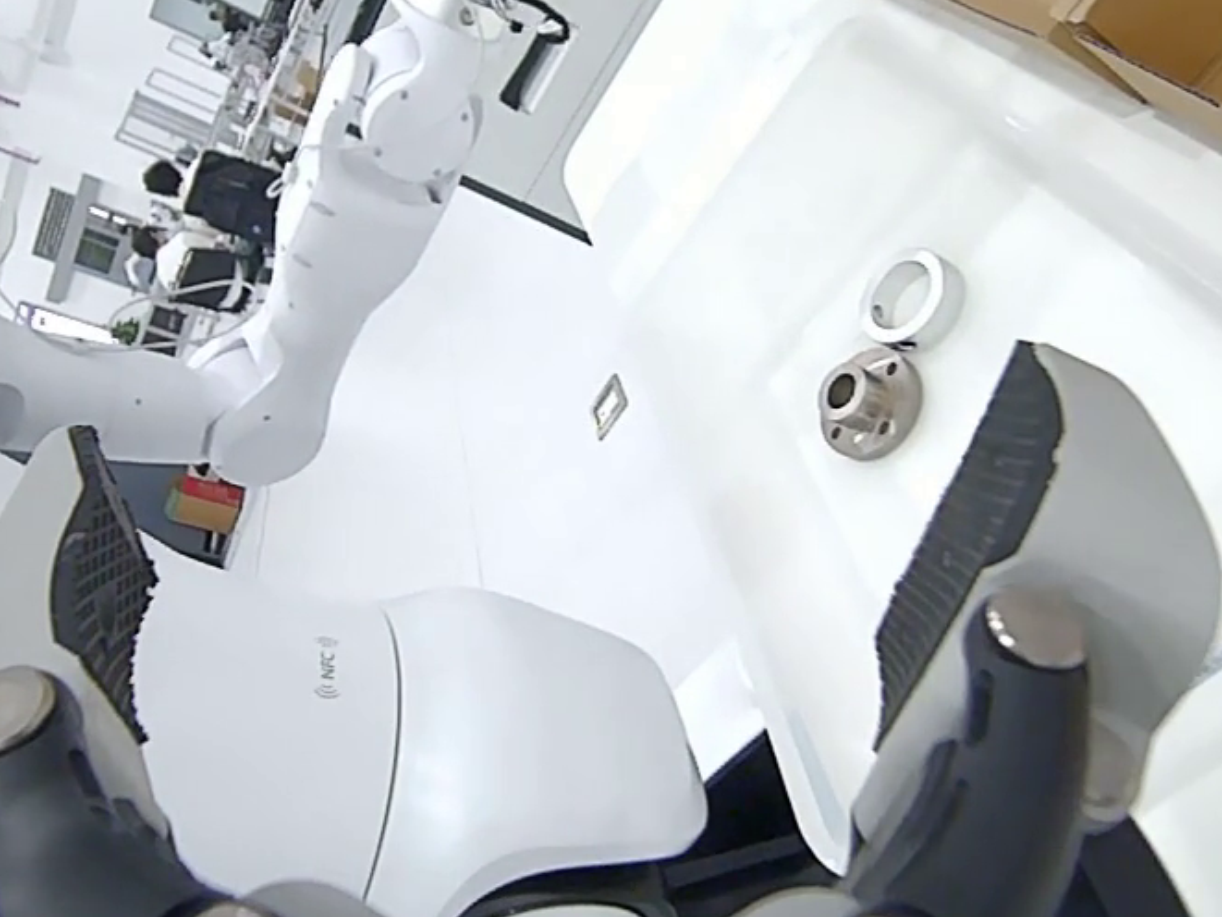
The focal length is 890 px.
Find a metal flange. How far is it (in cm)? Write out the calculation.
Location: (867, 403)
Edges: (829, 445), (910, 364)
Apparent size = sqrt((910 - 829)^2 + (445 - 364)^2) = 115 px
Actual size ≈ 5.6 cm
Depth = focal length * actual size / apparent size = 890 * 5.6 / 115 = 43.3 cm
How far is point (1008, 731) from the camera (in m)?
0.070
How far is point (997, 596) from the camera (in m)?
0.078
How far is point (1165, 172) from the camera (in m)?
0.344
